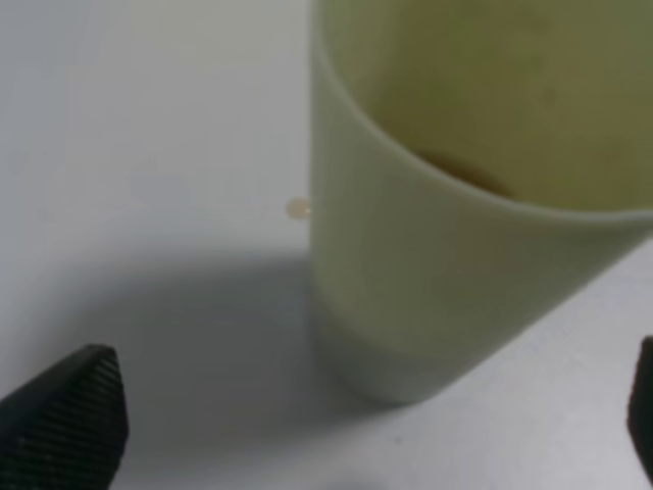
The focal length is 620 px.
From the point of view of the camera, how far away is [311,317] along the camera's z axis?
20.3 cm

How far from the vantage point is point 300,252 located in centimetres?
21.7

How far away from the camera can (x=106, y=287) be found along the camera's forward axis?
7.84 inches

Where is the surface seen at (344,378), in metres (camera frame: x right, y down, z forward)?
(0.006, 0.042, 0.189)

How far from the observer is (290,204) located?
0.748ft

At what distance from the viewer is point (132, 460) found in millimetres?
171

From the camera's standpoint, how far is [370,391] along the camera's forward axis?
0.598 ft

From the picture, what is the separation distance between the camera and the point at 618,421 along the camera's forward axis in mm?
199

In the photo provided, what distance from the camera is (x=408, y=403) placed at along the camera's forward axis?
0.618 feet

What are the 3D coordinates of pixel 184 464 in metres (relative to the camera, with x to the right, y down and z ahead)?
(-0.039, 0.062, 0.172)

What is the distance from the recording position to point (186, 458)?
6.83 inches
